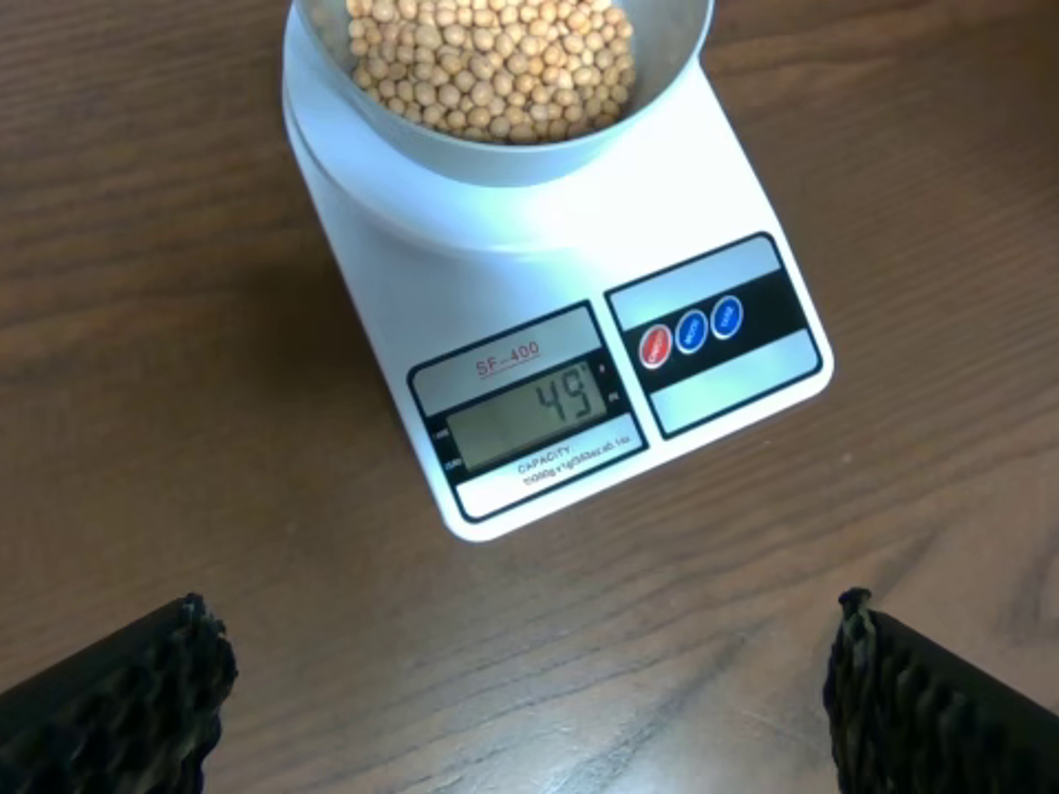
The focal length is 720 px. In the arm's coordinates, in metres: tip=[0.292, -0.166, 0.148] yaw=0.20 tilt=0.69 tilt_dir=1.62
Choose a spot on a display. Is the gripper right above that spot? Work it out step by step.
Display: at (552, 404)
Going straight down, the gripper lands at: (475, 598)
Gap right in the picture ≈ 0.023 m
Gap up in the picture ≈ 0.064 m
Picture right, in the arm's axes = (cos(yaw), sin(yaw)) = (cos(0.20), sin(0.20)) = (0.980, 0.199)
Picture up, in the arm's axes = (-sin(yaw), cos(yaw)) = (-0.199, 0.980)
Move = gap right · picture right + gap up · picture up = 0.023 · (0.980, 0.199) + 0.064 · (-0.199, 0.980) = (0.010, 0.067) m
Target = tip + move = (0.292, -0.166) + (0.010, 0.067) = (0.302, -0.099) m
Distance to move = √(0.010² + 0.067²) = 0.068 m
Lined up (within 0.02 m)? 0.068 ≥ 0.02, so no
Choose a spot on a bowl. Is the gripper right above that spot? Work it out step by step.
Bowl: at (674, 47)
Going straight down, the gripper lands at: (475, 598)
Gap right in the picture ≈ 0.050 m
Gap up in the picture ≈ 0.162 m
Picture right, in the arm's axes = (cos(yaw), sin(yaw)) = (cos(0.20), sin(0.20)) = (0.980, 0.199)
Picture up, in the arm's axes = (-sin(yaw), cos(yaw)) = (-0.199, 0.980)
Move = gap right · picture right + gap up · picture up = 0.050 · (0.980, 0.199) + 0.162 · (-0.199, 0.980) = (0.017, 0.169) m
Target = tip + move = (0.292, -0.166) + (0.017, 0.169) = (0.309, 0.003) m
Distance to move = √(0.017² + 0.169²) = 0.170 m
Lined up (within 0.02 m)? 0.170 ≥ 0.02, so no
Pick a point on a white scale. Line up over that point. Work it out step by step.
White scale: at (585, 307)
Going straight down, the gripper lands at: (475, 598)
Gap right in the picture ≈ 0.033 m
Gap up in the picture ≈ 0.097 m
Picture right, in the arm's axes = (cos(yaw), sin(yaw)) = (cos(0.20), sin(0.20)) = (0.980, 0.199)
Picture up, in the arm's axes = (-sin(yaw), cos(yaw)) = (-0.199, 0.980)
Move = gap right · picture right + gap up · picture up = 0.033 · (0.980, 0.199) + 0.097 · (-0.199, 0.980) = (0.013, 0.102) m
Target = tip + move = (0.292, -0.166) + (0.013, 0.102) = (0.305, -0.064) m
Distance to move = √(0.013² + 0.102²) = 0.103 m
Lined up before the move (within 0.02 m)? 0.103 ≥ 0.02, so no
